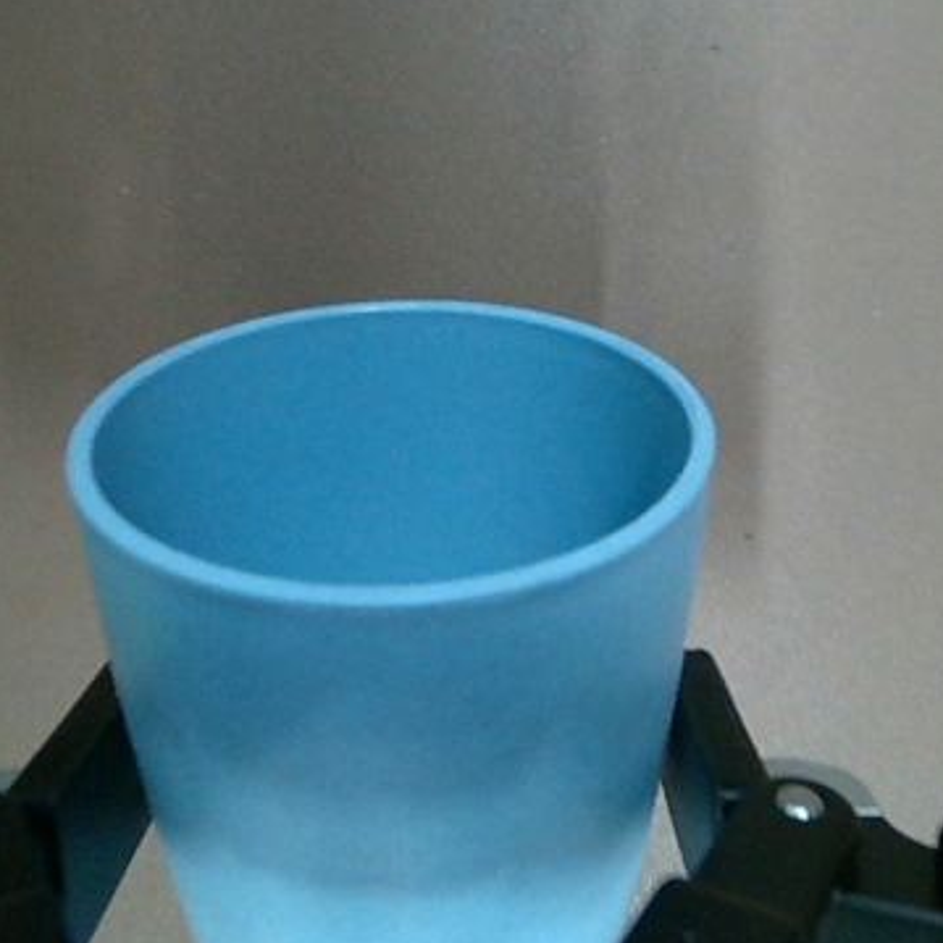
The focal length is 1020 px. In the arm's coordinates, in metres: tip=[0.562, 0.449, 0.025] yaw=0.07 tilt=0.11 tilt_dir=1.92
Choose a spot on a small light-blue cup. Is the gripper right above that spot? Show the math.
Small light-blue cup: at (395, 531)
Going straight down, the gripper lands at: (412, 697)
Gap right in the picture: about -0.002 m
Gap up in the picture: about 0.026 m
Picture right, in the arm's axes = (cos(yaw), sin(yaw)) = (cos(0.07), sin(0.07)) = (0.998, 0.070)
Picture up, in the arm's axes = (-sin(yaw), cos(yaw)) = (-0.070, 0.998)
Move = gap right * picture right + gap up * picture up = -0.002 * (0.998, 0.070) + 0.026 * (-0.070, 0.998) = (-0.004, 0.026) m
Target = tip + move = (0.562, 0.449) + (-0.004, 0.026) = (0.558, 0.475) m
Length of the move = sqrt((-0.004)^2 + 0.026^2) = 0.026 m
Lined up (within 0.02 m)? 0.026 >= 0.02, so no
